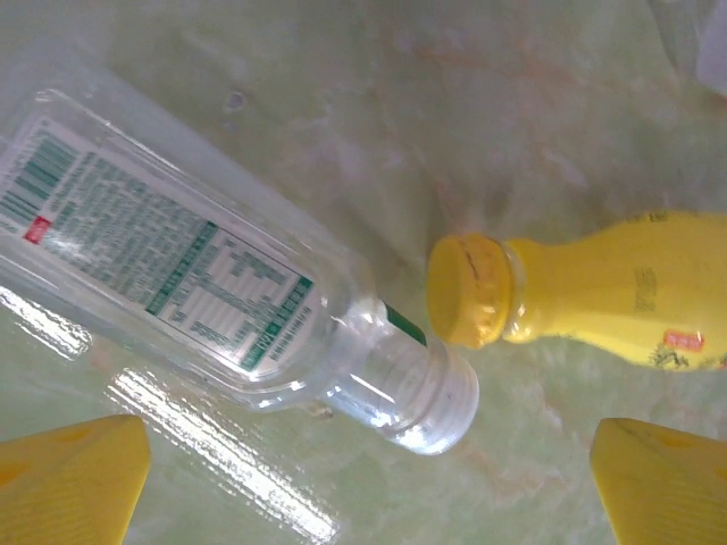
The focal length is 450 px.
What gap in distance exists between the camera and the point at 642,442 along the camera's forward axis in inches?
3.13

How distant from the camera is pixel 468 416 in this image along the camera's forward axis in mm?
155

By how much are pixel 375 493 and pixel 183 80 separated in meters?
0.186

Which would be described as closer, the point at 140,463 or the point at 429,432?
the point at 140,463

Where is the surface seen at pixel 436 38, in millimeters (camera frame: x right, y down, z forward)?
(29, -92, 174)

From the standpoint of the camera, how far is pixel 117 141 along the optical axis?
0.098 m

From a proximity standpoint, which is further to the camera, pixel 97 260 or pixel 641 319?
pixel 641 319

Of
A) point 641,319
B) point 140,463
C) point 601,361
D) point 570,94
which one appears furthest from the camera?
point 601,361

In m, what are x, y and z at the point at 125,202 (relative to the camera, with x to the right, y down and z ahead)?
(-0.053, -0.016, 0.100)

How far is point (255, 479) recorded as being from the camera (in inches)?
7.23

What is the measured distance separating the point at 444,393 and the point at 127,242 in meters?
0.106

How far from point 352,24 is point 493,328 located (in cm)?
12.2

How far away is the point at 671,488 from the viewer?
0.238 feet

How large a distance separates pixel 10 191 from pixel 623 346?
19.7 cm

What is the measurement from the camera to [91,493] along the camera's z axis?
0.078 metres

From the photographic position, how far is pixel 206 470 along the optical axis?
0.176 metres

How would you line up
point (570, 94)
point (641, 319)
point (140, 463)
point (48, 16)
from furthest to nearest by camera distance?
point (570, 94) > point (641, 319) > point (48, 16) > point (140, 463)

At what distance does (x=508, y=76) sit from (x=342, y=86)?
7.3cm

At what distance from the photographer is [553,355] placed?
22.0 centimetres

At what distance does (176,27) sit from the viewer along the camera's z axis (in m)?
0.147

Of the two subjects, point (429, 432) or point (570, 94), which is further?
point (570, 94)

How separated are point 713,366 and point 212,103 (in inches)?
8.34

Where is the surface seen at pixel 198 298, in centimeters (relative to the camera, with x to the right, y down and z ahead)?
(-4.0, 0.6, 10.8)
